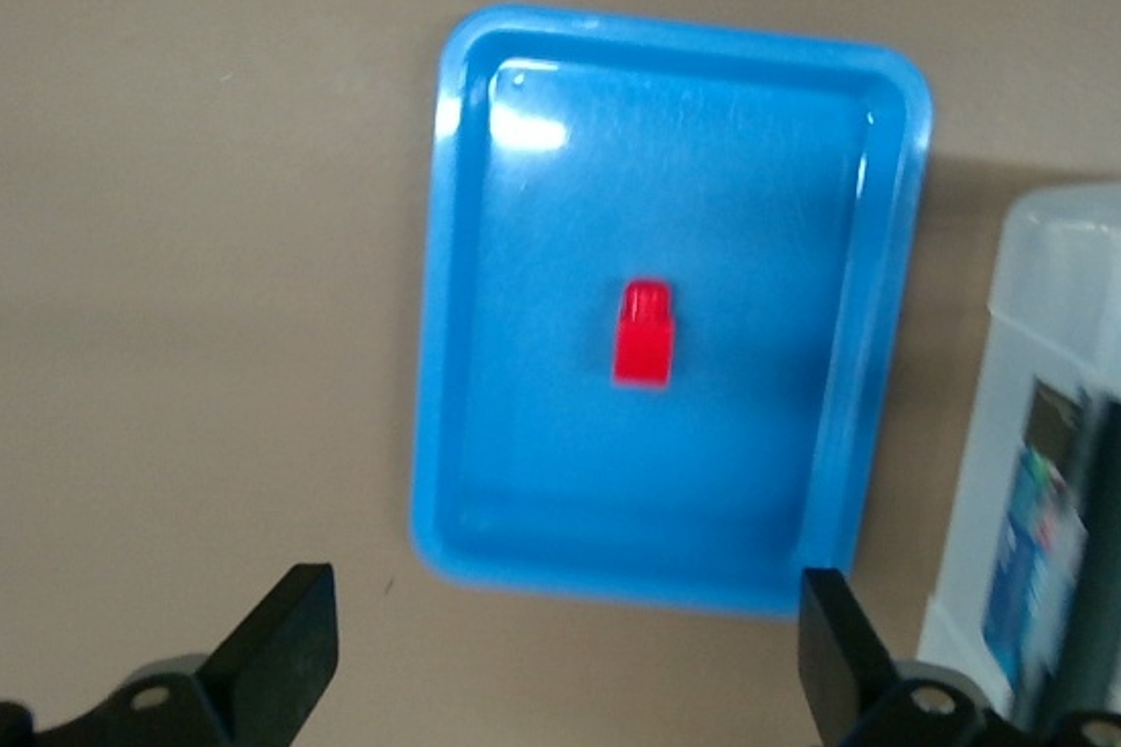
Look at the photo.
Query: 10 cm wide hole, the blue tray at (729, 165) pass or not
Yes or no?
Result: No.
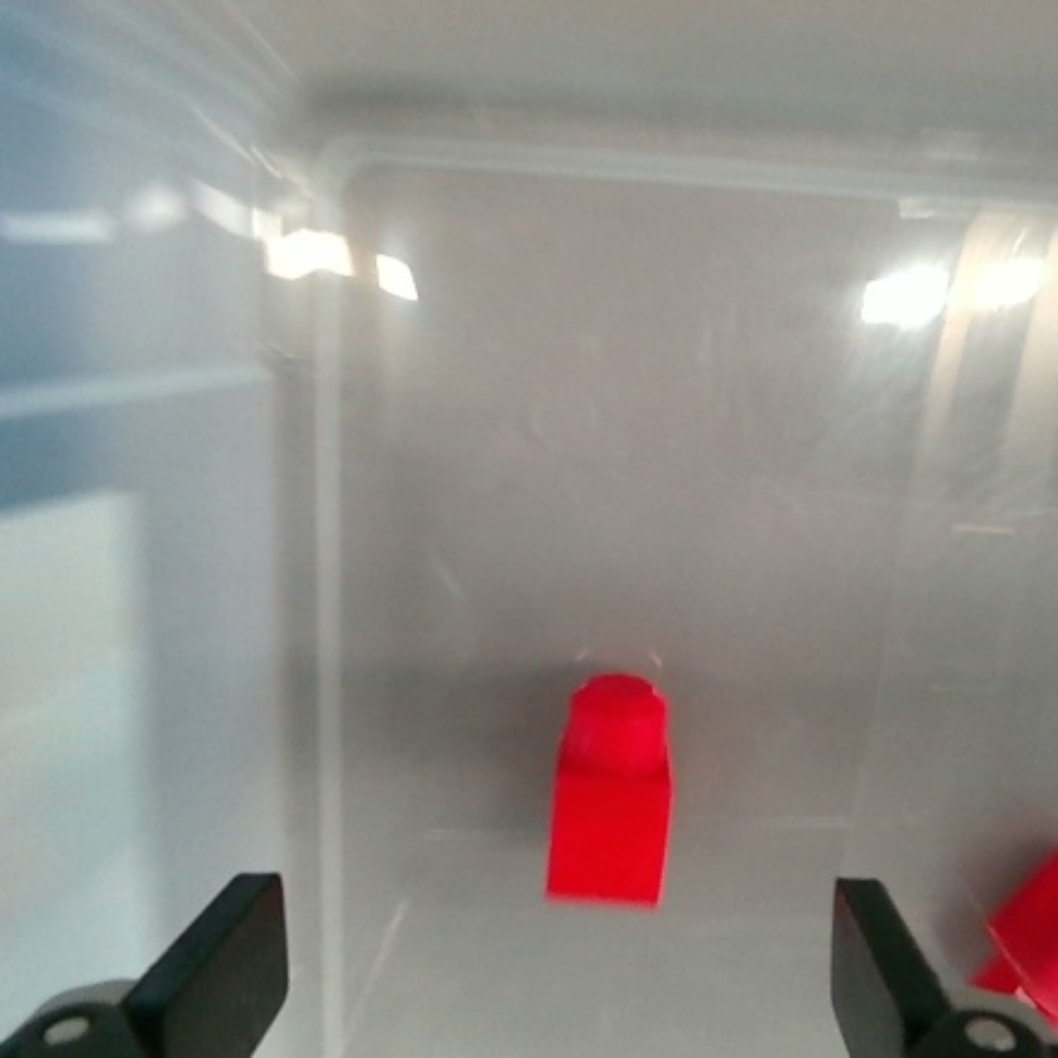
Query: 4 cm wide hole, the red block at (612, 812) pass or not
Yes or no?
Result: Yes.
